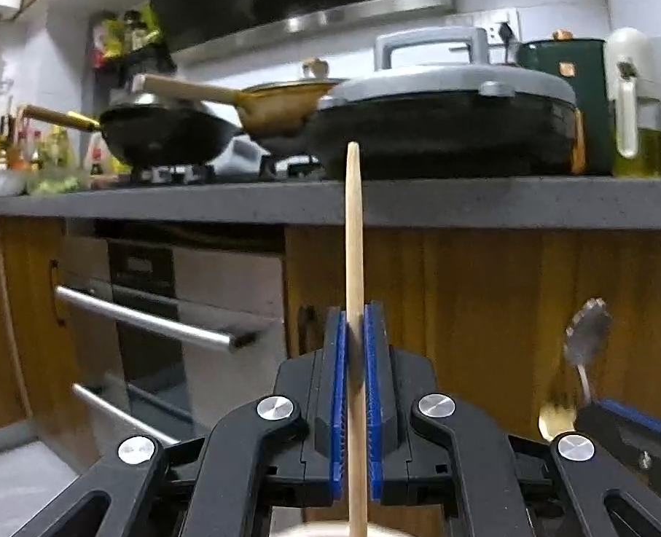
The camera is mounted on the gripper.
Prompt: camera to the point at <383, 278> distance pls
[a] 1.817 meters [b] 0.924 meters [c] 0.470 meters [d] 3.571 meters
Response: c

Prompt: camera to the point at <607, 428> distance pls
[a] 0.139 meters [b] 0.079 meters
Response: a

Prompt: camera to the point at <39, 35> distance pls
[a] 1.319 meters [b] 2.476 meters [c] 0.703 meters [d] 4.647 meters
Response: a

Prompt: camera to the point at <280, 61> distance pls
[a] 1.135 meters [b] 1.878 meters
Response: a

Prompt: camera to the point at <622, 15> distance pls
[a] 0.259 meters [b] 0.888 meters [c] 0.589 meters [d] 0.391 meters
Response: c

